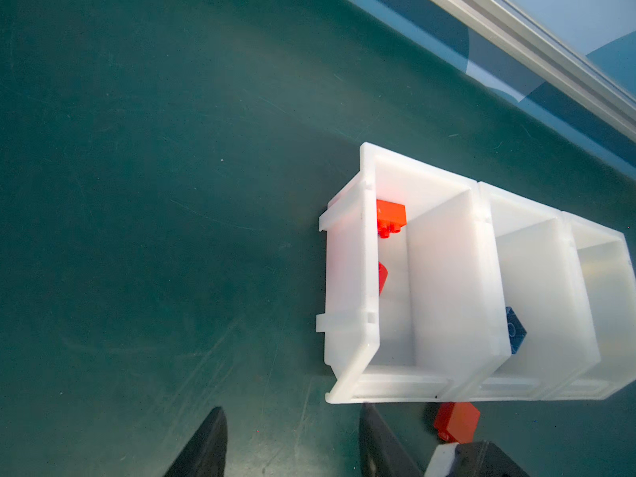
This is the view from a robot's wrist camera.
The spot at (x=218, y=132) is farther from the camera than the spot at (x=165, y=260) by 0.049 meters.
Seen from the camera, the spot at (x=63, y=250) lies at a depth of 0.169 meters.
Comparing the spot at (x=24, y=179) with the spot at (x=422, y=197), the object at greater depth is the spot at (x=422, y=197).
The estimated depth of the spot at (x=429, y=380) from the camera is 0.219 meters.
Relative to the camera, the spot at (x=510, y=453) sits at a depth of 0.289 meters.
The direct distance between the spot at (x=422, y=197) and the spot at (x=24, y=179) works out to 0.318 meters.
